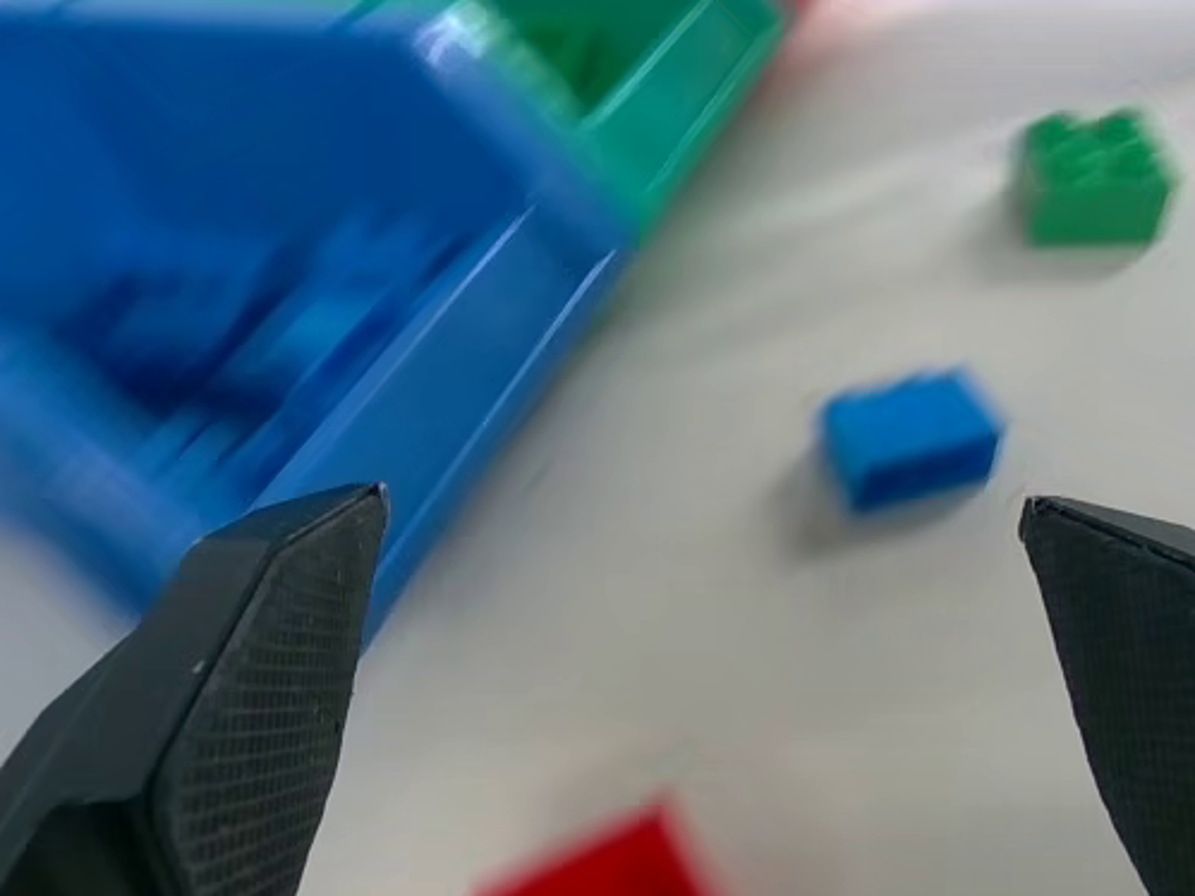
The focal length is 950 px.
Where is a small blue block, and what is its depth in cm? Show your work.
Position in the image: (918, 437)
Edges: (829, 460), (996, 417)
Apparent size = √((996 − 829)² + (460 − 417)²) = 172 px
Actual size ≈ 3.4 cm
Depth = focal length × actual size / apparent size = 950 × 3.4 / 172 = 18.8 cm
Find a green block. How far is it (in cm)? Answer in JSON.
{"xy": [1095, 178], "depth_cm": 23.8}
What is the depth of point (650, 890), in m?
0.128
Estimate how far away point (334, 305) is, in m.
0.215
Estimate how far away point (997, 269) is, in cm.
24.6
